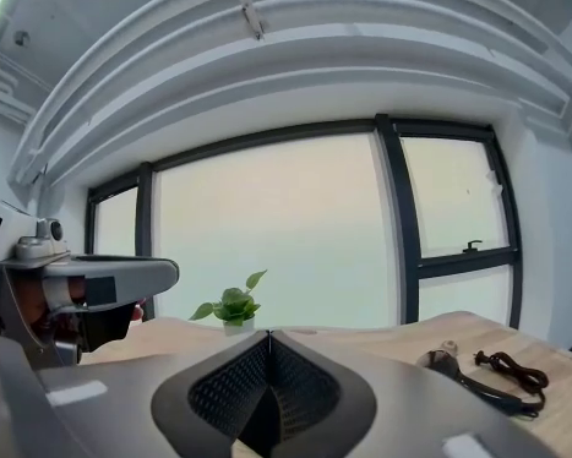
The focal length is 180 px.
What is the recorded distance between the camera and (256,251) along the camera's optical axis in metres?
1.043

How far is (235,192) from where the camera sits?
110.7 centimetres

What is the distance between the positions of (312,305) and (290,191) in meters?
0.652

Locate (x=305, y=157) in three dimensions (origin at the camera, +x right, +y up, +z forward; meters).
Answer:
(0.118, 0.425, 1.069)

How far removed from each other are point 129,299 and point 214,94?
1.089 meters

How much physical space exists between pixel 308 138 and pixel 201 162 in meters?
0.723

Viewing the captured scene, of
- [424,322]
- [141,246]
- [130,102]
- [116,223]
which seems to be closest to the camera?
[424,322]

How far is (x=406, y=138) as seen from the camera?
958 millimetres

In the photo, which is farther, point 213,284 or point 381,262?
point 213,284

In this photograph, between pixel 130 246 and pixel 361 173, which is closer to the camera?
pixel 361 173

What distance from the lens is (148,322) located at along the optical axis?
2.072 ft

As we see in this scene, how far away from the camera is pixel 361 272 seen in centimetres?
94.5

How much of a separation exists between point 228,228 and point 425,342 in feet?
3.493

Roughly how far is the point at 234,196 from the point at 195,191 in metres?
0.300

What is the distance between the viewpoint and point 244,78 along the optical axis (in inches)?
32.61

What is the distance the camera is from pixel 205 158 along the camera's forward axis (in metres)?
1.170

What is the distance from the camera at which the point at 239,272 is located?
1044mm

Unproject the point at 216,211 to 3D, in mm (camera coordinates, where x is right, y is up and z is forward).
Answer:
(-436, 115, 1113)

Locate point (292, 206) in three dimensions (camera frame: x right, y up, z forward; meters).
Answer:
(0.035, 0.129, 1.045)

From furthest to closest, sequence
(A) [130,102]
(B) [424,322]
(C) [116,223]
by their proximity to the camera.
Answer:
(C) [116,223]
(A) [130,102]
(B) [424,322]

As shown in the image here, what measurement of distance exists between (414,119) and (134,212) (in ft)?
6.733

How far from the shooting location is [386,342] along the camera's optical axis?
460 mm

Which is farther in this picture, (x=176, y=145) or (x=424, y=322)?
(x=176, y=145)
